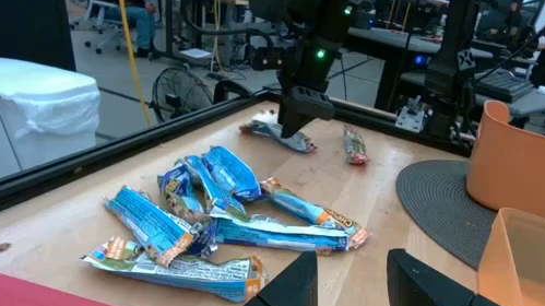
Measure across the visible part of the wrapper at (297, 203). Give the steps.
Physical span ≈ 12.8 cm
Endpoints: (261, 183), (364, 240)
Span in the image = √((364 - 261)² + (240 - 183)²) = 118 px
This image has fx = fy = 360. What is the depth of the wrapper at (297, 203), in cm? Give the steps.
Distance from the camera = focal length × physical span / span in the image = 360 × 12.8 / 118 = 39.1 cm
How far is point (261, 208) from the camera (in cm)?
38.4
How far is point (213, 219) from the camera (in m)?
0.319
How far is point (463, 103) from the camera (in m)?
0.647
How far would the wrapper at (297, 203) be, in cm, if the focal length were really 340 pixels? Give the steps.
Distance from the camera = focal length × physical span / span in the image = 340 × 12.8 / 118 = 36.9 cm
